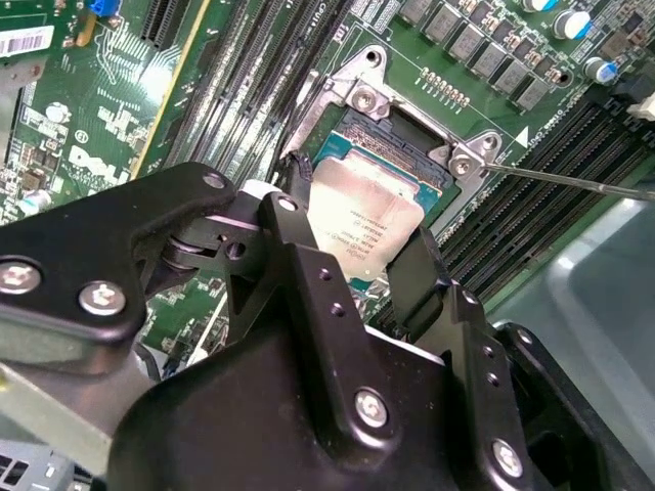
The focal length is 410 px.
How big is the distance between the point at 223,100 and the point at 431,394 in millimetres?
125

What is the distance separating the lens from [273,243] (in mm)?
101

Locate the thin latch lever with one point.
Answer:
[574, 179]

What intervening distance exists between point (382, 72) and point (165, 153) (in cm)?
8.7

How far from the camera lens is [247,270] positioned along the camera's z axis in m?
0.113

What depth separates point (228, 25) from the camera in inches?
5.48

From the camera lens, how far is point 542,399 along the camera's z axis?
4.02 inches

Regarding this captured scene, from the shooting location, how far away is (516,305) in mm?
194

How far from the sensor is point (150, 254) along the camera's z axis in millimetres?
90

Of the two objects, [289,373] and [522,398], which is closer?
[289,373]

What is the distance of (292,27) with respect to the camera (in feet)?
0.457

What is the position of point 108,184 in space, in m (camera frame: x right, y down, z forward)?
(-0.095, -0.025, 0.176)

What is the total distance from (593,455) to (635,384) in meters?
0.066

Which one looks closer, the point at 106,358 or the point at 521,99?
the point at 106,358

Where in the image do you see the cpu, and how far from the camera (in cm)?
(362,220), 15.2 cm

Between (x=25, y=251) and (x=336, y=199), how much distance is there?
101mm

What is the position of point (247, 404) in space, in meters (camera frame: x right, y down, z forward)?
(-0.012, 0.025, 0.061)

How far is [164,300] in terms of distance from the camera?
210 millimetres

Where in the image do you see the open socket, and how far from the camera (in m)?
(395, 128), 0.157 m

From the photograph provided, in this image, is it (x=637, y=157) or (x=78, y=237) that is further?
(x=637, y=157)
